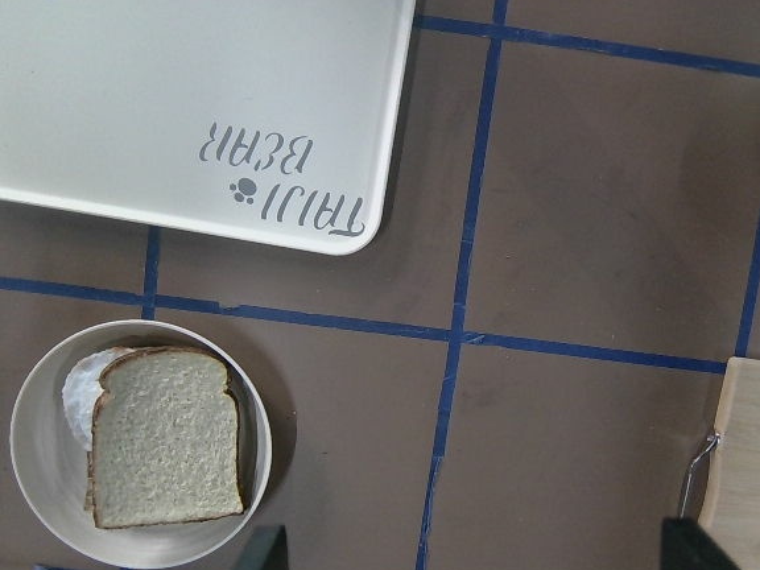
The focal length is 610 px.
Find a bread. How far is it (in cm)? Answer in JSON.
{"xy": [165, 409], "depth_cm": 45.9}
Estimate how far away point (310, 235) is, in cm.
48.0
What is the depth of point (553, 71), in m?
0.473
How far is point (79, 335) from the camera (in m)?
0.459
